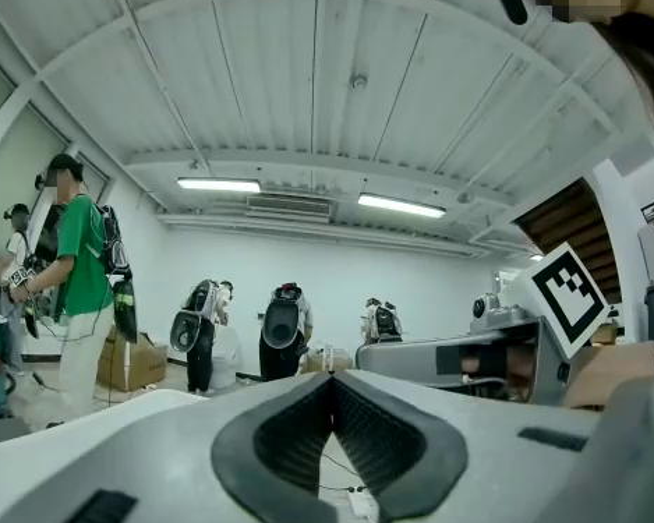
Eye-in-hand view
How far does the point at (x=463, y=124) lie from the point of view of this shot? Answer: Approximately 5.6 ft
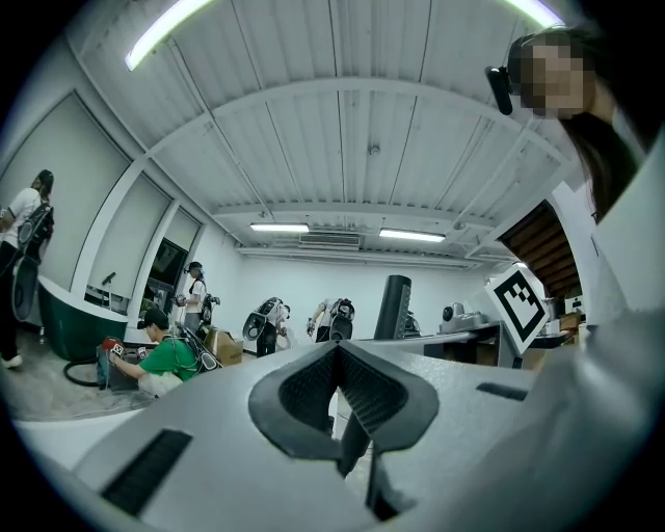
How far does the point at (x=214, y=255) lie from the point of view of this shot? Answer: Approximately 10.5 ft
